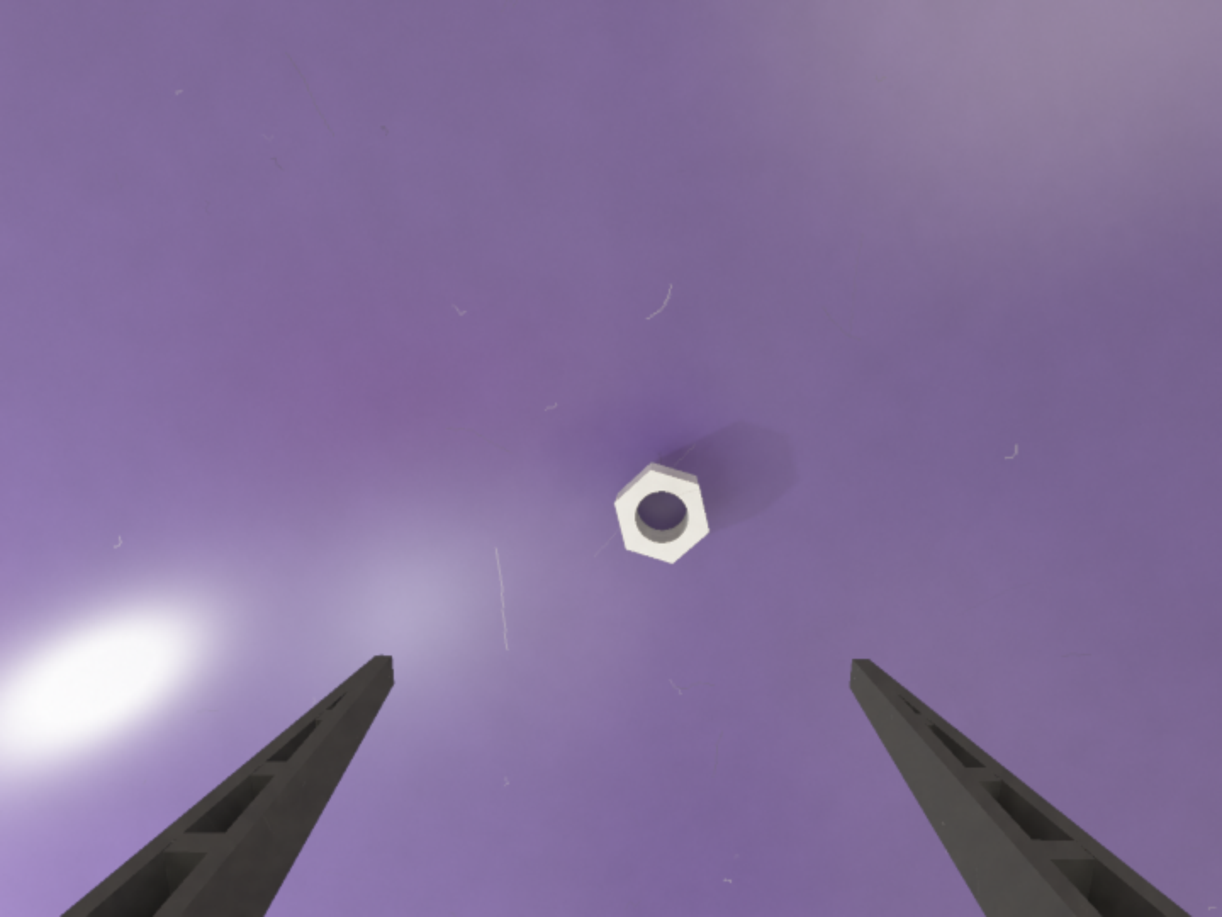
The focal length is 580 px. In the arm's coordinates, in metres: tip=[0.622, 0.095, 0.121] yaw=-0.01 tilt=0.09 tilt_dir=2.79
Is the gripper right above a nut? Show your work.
Nut: pixel (652, 537)
Where the gripper would land: (638, 545)
Gap right in the image ≈ 0.005 m
Gap up in the image ≈ 0.002 m
Image right, in the arm's axes = (cos(yaw), sin(yaw)) = (cos(-0.01), sin(-0.01)) = (1.000, -0.010)
Image up, in the arm's axes = (-sin(yaw), cos(yaw)) = (0.010, 1.000)
Move = gap right × image right + gap up × image up = 0.005 × (1.000, -0.010) + 0.002 × (0.010, 1.000) = (0.005, 0.002) m
Target = tip + move = (0.622, 0.095) + (0.005, 0.002) = (0.627, 0.097) m
Distance to move = √(0.005² + 0.002²) = 0.005 m
Lined up (within 0.02 m)? 0.005 < 0.02, so yes
